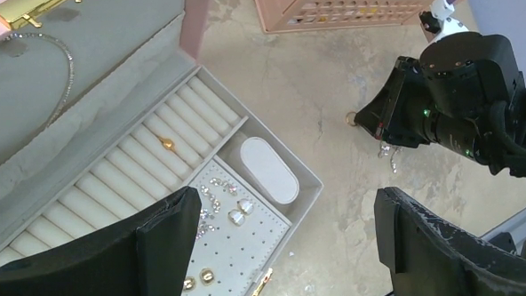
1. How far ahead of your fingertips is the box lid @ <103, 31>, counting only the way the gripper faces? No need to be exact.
109 mm
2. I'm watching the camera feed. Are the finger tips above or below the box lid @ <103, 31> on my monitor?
below
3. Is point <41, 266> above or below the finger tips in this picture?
below
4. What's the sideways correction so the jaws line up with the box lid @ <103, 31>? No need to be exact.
left by 113 mm
